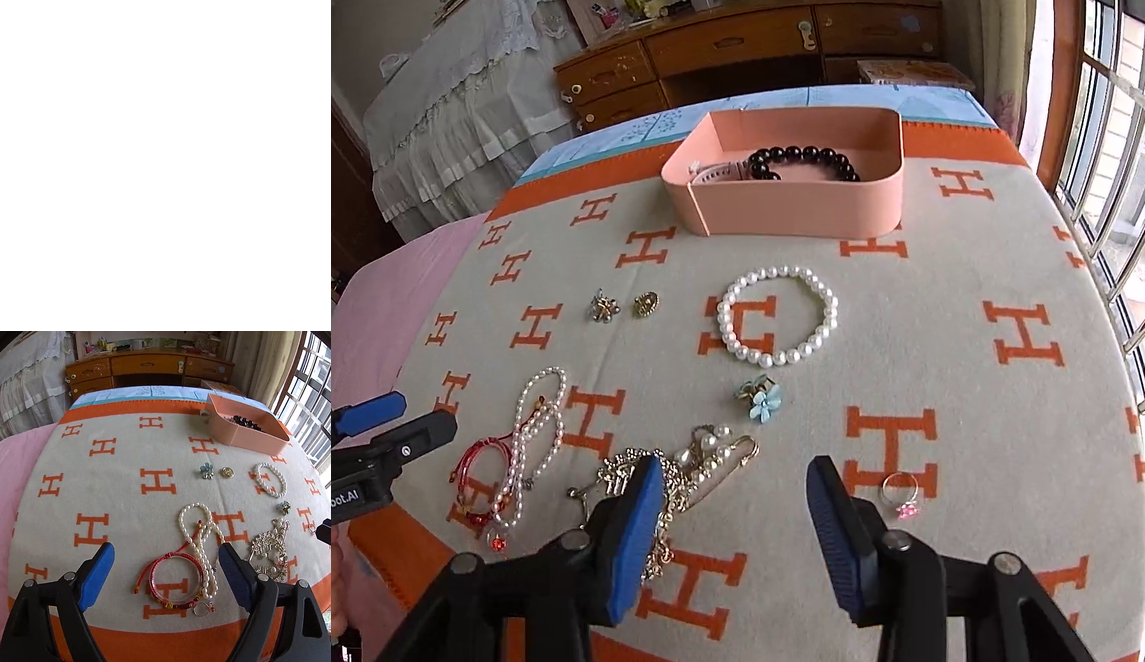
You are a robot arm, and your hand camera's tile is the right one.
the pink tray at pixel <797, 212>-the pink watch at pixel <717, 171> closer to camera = The pink tray
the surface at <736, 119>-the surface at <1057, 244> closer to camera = The surface at <1057, 244>
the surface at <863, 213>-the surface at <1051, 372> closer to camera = The surface at <1051, 372>
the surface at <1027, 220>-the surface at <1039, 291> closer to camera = The surface at <1039, 291>
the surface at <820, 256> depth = 253 millimetres
